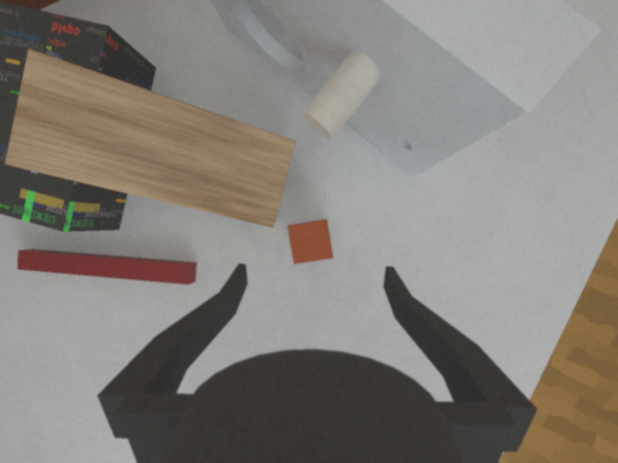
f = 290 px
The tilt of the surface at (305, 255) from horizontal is 0°.
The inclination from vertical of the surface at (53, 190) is 90°.
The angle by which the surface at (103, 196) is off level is 90°.
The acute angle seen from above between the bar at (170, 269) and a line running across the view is 4°.
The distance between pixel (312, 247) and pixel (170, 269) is 106 mm.
